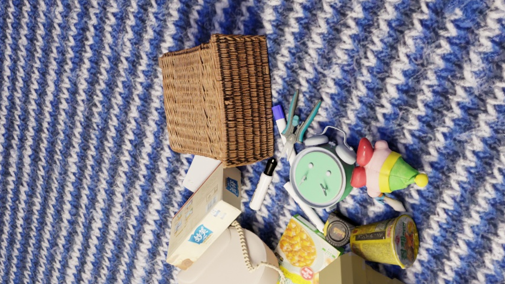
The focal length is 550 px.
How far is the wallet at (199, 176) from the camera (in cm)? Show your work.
Edge pixels: (212, 158), (185, 188)
Actual size ≈ 9.1 cm
Apparent size = √((212 - 185)² + (188 - 158)²) = 40 px
Depth = focal length × actual size / apparent size = 550 × 9.1 / 40 = 125.1 cm
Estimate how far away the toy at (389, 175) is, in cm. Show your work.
Edge pixels: (362, 137), (424, 187)
Actual size ≈ 14.7 cm
Apparent size = √((424 - 362)² + (187 - 137)²) = 80 px
Depth = focal length × actual size / apparent size = 550 × 14.7 / 80 = 101.1 cm
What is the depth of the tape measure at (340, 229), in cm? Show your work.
Edge pixels: (345, 217), (331, 244)
Actual size ≈ 6.3 cm
Apparent size = √((345 - 331)² + (244 - 217)²) = 30 px
Depth = focal length × actual size / apparent size = 550 × 6.3 / 30 = 115.5 cm
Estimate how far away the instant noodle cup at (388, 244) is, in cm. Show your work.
Edge pixels: (349, 241), (419, 241)
Actual size ≈ 13.3 cm
Apparent size = 419 - 349 = 70 px
Depth = focal length × actual size / apparent size = 550 × 13.3 / 70 = 104.5 cm
